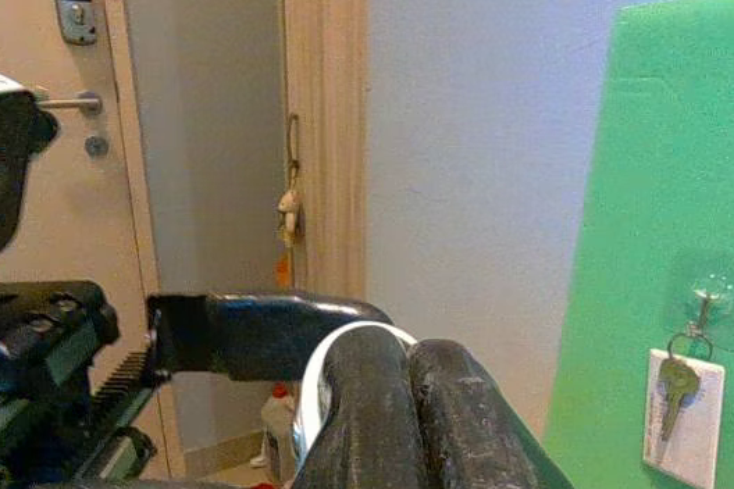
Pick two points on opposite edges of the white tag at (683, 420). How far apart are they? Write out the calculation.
Physical size ≈ 4.5 cm
Edges: (645, 417), (718, 424)
Apparent size = √((718 - 645)² + (424 - 417)²) = 73 px
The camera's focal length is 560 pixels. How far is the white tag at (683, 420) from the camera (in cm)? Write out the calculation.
Distance = focal length × physical size / apparent size = 560 × 4.5 / 73 = 34.5 cm
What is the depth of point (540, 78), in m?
0.409
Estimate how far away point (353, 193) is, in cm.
89.6
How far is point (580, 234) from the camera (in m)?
0.392
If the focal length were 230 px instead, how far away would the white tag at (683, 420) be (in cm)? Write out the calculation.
Distance = focal length × physical size / apparent size = 230 × 4.5 / 73 = 14.2 cm
